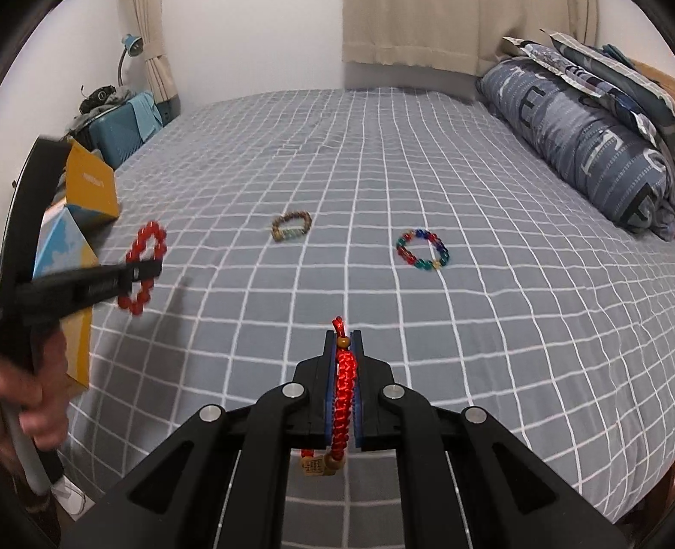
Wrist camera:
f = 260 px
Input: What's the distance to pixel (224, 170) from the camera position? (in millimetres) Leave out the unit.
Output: 519
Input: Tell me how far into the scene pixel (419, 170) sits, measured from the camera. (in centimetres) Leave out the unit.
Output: 47.0
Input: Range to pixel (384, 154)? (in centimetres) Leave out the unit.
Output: 53.4
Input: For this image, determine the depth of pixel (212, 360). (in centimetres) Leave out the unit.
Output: 20.8
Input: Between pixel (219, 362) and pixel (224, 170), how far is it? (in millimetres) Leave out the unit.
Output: 464
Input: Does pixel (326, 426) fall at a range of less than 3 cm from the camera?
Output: no
